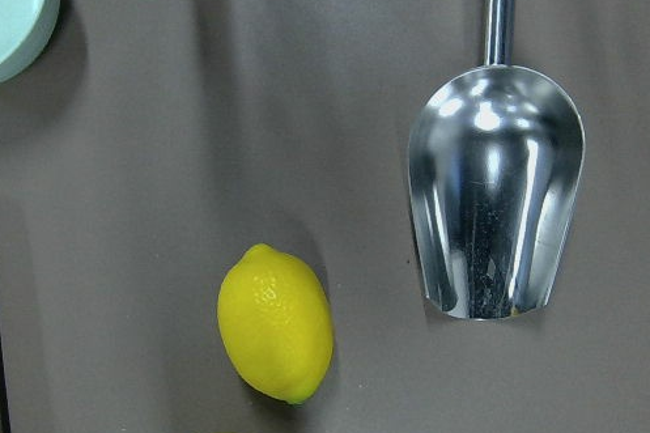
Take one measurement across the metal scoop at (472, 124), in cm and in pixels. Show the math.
True size ≈ 9.1 cm
Opposite edges: (413, 124), (581, 124)
Apparent size = 581 − 413 = 168 px
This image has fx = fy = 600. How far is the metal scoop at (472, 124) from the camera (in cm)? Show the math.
Distance from the camera = focal length × true size / apparent size = 600 × 9.1 / 168 = 32.5 cm
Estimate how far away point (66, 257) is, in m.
0.405
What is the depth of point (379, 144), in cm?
38.7
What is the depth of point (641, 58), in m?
0.371
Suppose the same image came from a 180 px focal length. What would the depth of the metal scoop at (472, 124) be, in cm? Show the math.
Distance from the camera = focal length × true size / apparent size = 180 × 9.1 / 168 = 9.8 cm
